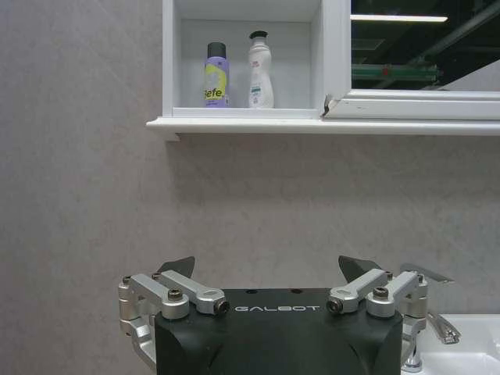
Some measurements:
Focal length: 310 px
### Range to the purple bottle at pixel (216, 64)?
Depth: 538 mm.

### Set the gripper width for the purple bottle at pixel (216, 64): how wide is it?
42 mm

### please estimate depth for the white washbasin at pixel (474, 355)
Around 604 mm.

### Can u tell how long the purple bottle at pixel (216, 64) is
Around 111 mm long.

